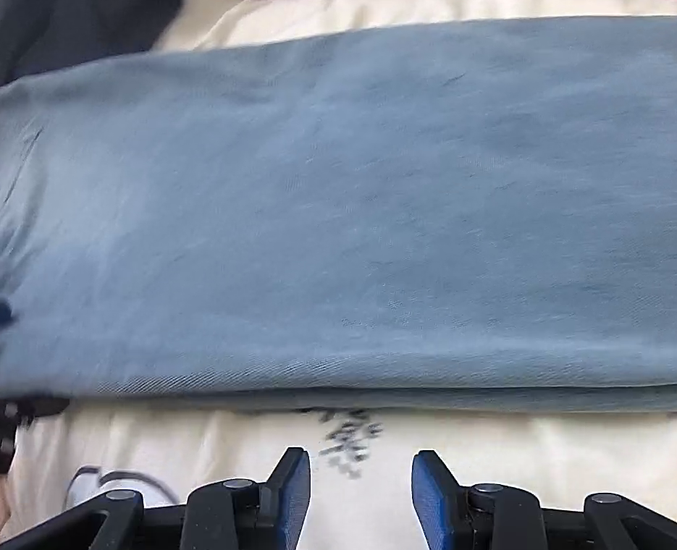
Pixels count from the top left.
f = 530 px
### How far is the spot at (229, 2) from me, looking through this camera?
47.0 cm

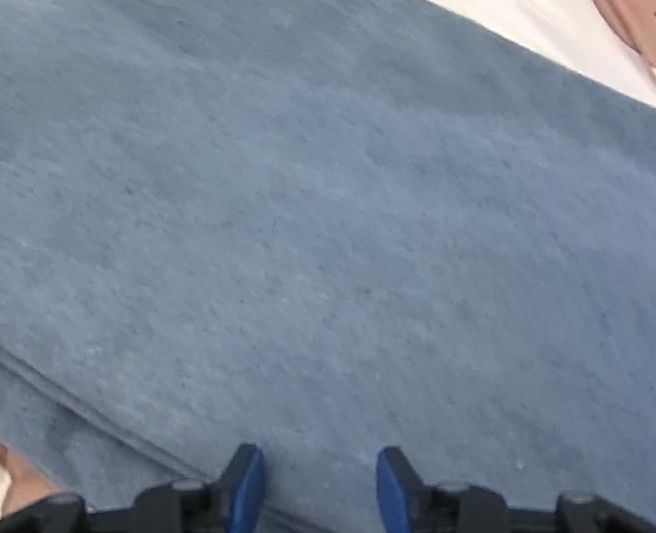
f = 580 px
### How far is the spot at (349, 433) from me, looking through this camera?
16.7 cm

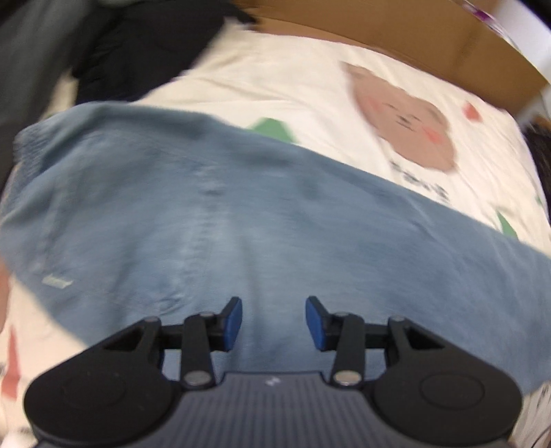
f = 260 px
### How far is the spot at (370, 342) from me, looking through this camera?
8.9 cm

